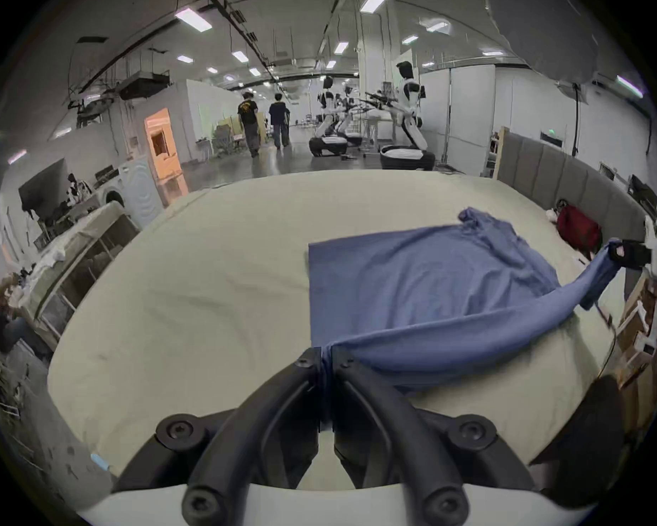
1. Taking depth into account, what's the distance between point (x=274, y=308) and point (x=354, y=242), in centimetres?
23.1 cm
2. How far back from the lens is point (x=274, y=308), in centimetres?
32.9 cm
3. How long would a straight line from point (x=448, y=209) to point (x=454, y=112) be, in centimetres?
312.3 cm
4. Give me the direct distance from point (x=228, y=351) to point (x=319, y=290). In centimetres, please.
18.5 cm
5. Work out how far point (x=319, y=290) is from the camera's viewpoint. In centimetres, please.
35.2 cm
